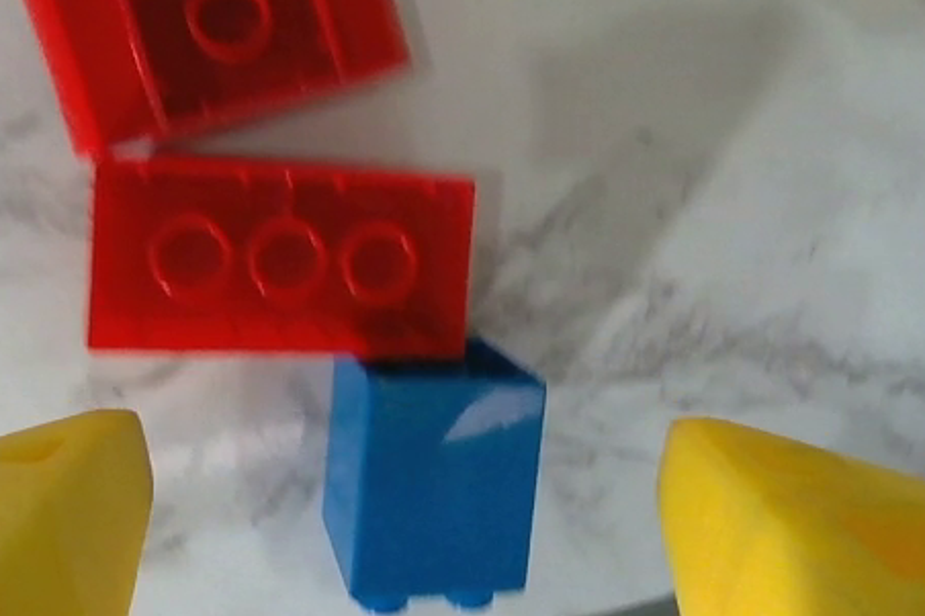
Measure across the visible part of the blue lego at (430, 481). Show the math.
True size ~ 4.0 cm
Endpoints: (423, 597), (439, 363)
Size in pixels = sqrt((439 - 423)**2 + (597 - 363)**2) = 235 px
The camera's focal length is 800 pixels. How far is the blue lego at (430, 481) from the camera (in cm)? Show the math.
Distance = focal length * true size / size in pixels = 800 * 4.0 / 235 = 13.6 cm
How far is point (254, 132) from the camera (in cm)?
15.3
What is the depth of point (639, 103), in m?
0.172
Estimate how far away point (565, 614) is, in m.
0.177
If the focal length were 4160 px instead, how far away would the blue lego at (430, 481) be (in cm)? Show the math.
Distance = focal length * true size / size in pixels = 4160 * 4.0 / 235 = 70.8 cm
